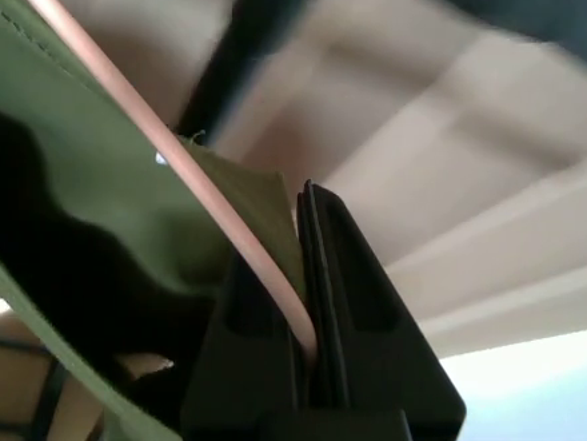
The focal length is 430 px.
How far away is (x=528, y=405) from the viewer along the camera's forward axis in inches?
32.72

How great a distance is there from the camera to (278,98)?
0.41 m

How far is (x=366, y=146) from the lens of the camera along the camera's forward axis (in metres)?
0.48

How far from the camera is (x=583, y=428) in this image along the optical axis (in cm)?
76.0

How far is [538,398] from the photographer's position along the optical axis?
2.691 feet

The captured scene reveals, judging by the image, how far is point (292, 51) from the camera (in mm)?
359

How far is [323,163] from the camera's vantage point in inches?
19.66

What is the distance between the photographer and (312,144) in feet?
1.54

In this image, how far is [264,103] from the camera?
0.41 metres
